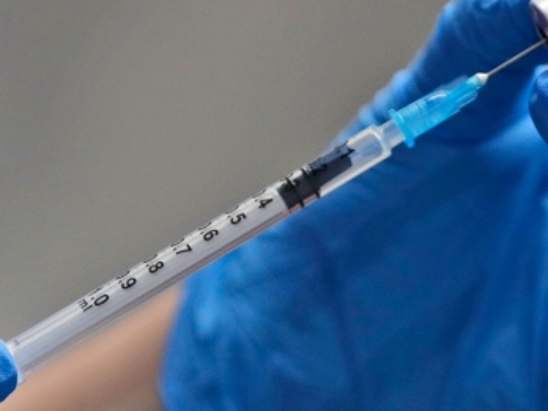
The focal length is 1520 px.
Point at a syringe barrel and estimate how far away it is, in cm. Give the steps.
Position in the image: (200, 248)
Edge pixels: (14, 358), (399, 131)
Span in the image = √((399 − 14)² + (358 − 131)²) = 447 px
Actual span ≈ 7.5 cm
Distance = focal length × actual span / span in the image = 1520 × 7.5 / 447 = 25.5 cm
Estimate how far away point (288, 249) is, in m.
0.294
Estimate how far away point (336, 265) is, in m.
0.293
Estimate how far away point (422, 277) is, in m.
0.290
